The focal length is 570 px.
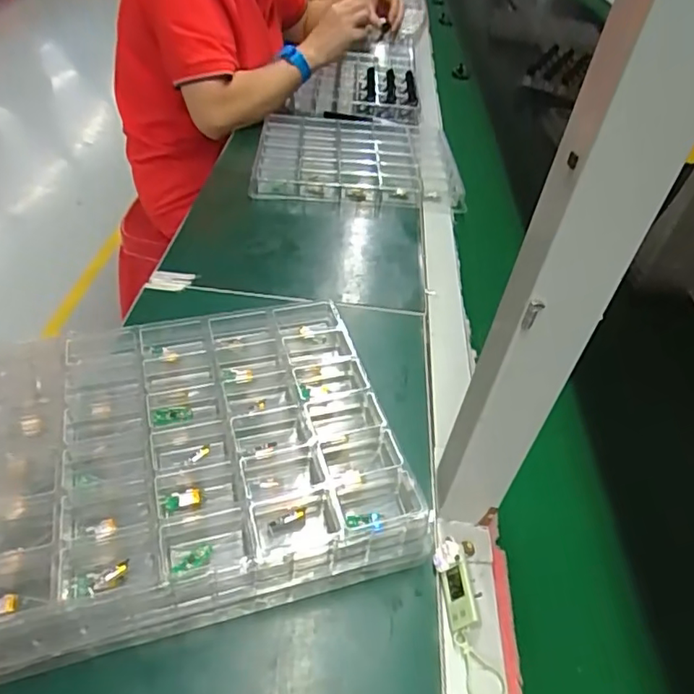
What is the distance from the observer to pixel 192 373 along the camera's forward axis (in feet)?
1.57

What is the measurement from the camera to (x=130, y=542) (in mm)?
369

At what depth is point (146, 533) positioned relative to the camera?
0.37 meters

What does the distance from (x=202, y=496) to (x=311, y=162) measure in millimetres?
545

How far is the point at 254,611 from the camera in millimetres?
377

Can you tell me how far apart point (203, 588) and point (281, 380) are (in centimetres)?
17.0

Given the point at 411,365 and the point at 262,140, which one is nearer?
the point at 411,365

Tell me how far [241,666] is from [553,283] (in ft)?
0.94

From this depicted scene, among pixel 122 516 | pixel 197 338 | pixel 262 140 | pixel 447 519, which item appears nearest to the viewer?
pixel 122 516

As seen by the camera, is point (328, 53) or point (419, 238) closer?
point (419, 238)

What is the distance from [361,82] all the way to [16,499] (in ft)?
2.95

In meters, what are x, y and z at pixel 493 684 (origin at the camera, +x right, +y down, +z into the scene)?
(0.091, 0.209, 0.353)

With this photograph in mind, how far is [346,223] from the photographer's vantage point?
0.73m

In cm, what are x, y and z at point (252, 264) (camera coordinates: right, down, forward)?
(-10.9, -9.5, 66.1)

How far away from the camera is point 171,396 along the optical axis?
0.45m

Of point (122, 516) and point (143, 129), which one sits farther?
point (143, 129)

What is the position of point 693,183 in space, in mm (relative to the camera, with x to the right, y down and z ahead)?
(361, -170, 595)

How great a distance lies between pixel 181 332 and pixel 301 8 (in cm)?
94.7

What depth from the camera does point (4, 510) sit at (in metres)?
0.39

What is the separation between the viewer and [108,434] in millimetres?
430

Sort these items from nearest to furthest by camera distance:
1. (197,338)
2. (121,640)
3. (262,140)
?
(121,640) → (197,338) → (262,140)

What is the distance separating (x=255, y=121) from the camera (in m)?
0.94

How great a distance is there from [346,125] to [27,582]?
76.4cm
